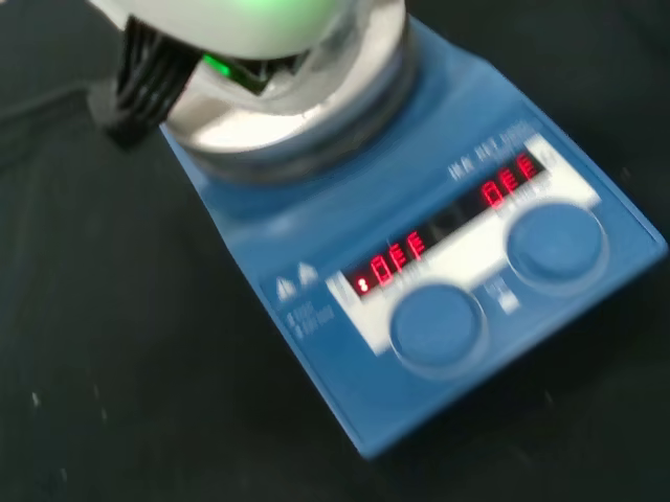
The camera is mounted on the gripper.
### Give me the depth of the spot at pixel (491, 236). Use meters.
0.280 meters

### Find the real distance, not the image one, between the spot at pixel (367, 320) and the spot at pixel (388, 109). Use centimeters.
10.9 centimeters

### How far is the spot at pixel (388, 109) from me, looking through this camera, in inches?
12.5 inches

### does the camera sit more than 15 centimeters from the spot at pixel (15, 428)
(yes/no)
yes

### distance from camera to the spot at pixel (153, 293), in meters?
0.393 meters

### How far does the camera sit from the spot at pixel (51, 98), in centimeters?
56.7 centimeters

